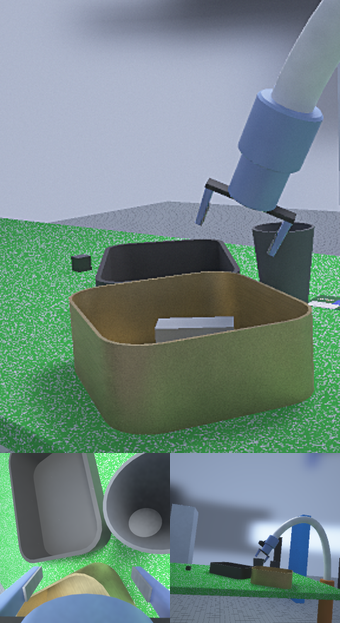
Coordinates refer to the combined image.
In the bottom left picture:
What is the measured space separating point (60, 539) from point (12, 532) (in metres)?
0.20

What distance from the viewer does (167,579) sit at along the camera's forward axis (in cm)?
16.1

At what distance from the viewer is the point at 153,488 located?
0.388 feet

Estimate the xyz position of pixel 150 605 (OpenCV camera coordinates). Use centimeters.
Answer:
(10.6, 11.1, 17.0)

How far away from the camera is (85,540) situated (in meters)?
0.22

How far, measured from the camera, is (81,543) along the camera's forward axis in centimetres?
22.4

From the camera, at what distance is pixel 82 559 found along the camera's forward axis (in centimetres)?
22.5

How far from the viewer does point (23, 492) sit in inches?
9.98

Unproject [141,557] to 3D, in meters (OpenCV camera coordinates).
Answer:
(0.095, 0.034, 0.177)

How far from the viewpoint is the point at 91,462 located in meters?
0.17

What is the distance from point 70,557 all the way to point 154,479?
19.8 centimetres

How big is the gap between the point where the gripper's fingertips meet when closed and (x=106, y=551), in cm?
11.3

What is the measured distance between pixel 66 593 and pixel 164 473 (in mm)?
260

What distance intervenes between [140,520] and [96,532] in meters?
0.08

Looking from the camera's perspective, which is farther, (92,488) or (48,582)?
(48,582)

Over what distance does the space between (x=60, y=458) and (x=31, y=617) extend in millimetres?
310

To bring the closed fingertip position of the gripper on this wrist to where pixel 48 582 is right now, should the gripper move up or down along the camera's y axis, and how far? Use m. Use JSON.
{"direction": "down", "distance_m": 0.081}

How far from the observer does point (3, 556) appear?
35.6cm

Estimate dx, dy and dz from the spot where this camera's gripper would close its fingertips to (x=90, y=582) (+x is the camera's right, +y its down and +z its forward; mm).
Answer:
(9, 60, 116)

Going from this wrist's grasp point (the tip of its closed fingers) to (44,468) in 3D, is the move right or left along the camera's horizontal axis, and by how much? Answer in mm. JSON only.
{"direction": "left", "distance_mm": 108}

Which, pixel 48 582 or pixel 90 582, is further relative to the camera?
pixel 48 582

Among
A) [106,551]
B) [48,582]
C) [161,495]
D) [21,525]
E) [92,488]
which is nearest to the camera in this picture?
[161,495]

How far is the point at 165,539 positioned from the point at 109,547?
4.09 inches

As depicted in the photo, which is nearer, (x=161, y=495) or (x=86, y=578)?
(x=161, y=495)

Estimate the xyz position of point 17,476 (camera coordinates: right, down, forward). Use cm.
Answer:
(-16.0, -14.5, 24.7)

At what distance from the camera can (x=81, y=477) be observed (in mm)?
226

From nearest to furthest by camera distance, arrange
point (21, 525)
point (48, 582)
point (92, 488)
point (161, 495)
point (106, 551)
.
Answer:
point (161, 495) < point (92, 488) < point (106, 551) < point (21, 525) < point (48, 582)
